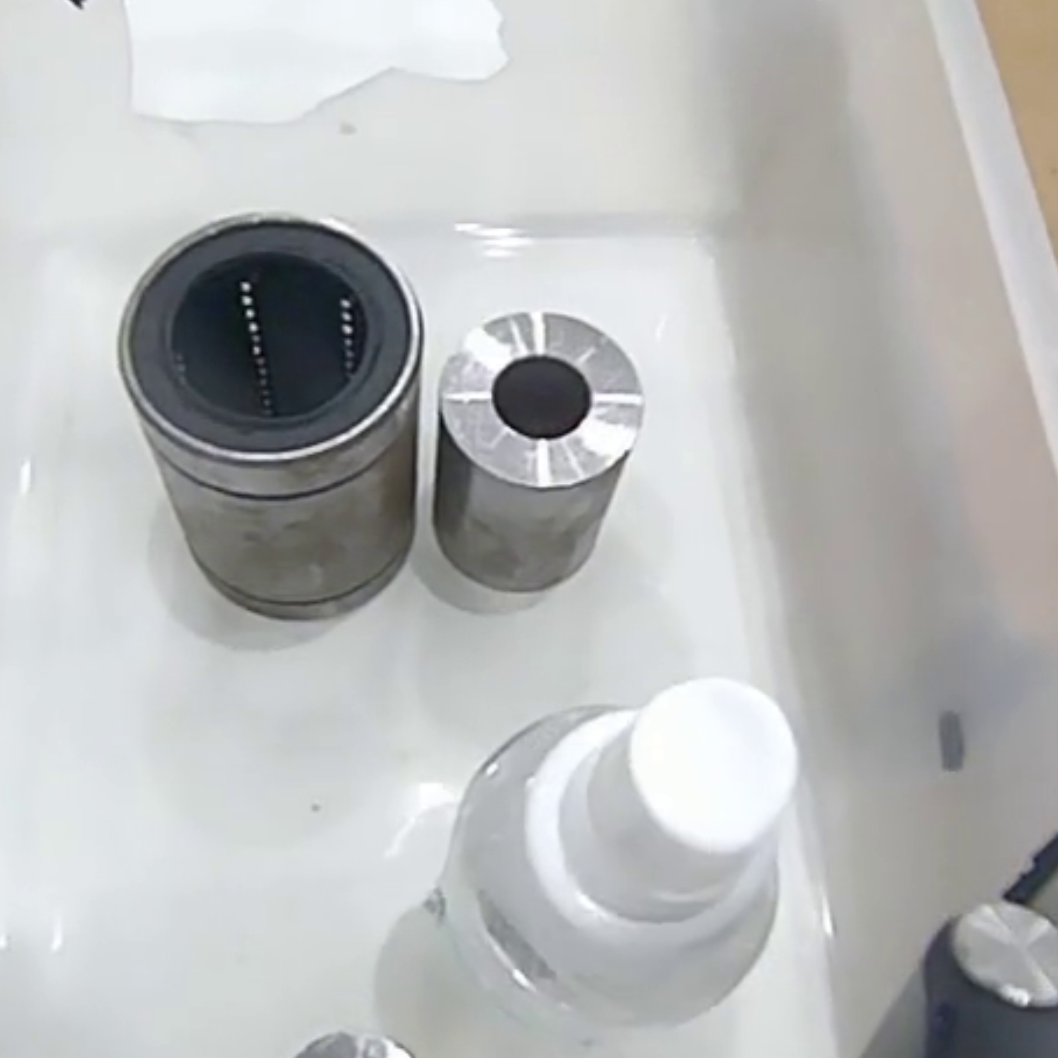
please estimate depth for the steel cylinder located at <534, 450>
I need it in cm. Roughly 20.4 cm from the viewpoint.
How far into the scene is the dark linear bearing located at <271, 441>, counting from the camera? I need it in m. The dark linear bearing located at <271, 441> sits about 0.182 m away.
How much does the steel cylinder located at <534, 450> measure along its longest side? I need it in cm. It comes to about 6.0 cm.
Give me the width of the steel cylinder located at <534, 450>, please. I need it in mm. roughly 35 mm
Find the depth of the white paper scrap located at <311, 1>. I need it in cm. Around 22.3 cm.
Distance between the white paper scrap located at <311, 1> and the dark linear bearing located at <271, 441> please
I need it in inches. Roughly 4.1 in.
